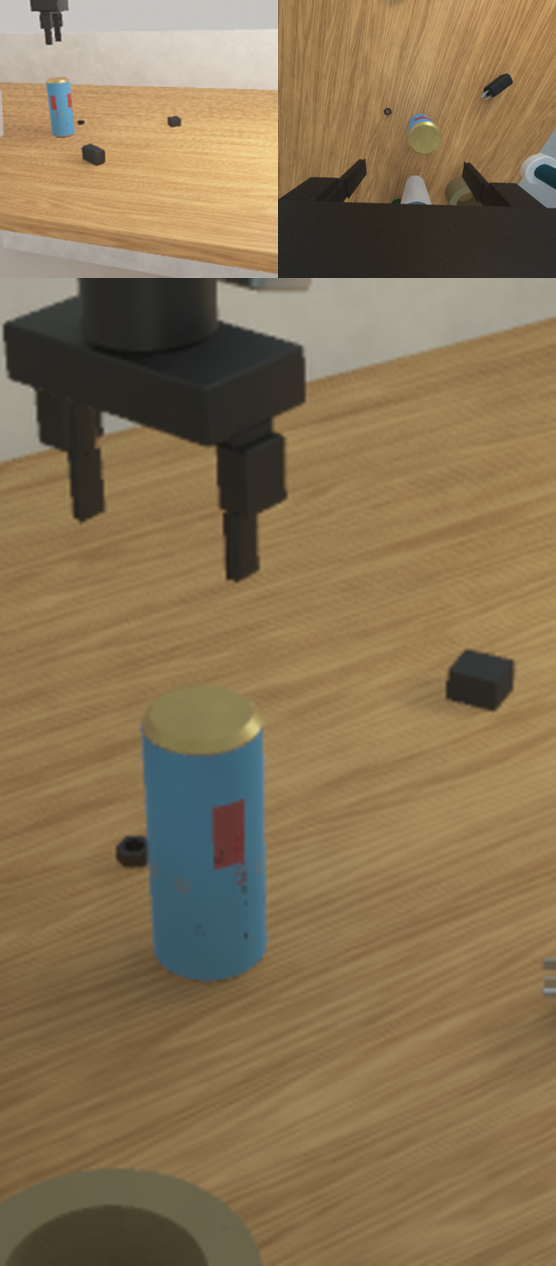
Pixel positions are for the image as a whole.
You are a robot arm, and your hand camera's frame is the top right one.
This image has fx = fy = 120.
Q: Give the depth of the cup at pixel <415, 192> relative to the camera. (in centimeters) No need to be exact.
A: 27 cm from the camera.
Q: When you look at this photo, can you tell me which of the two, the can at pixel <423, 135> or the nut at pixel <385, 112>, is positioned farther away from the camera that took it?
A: The farther one is the nut.
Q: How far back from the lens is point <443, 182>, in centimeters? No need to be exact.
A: Its depth is about 36 cm.
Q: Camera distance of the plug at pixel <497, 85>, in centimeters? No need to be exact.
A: Approximately 26 cm.
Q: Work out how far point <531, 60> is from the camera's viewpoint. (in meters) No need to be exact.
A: Somewhere near 0.28 m.
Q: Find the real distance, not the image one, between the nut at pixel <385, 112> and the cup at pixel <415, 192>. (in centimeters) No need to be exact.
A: They're about 20 cm apart.
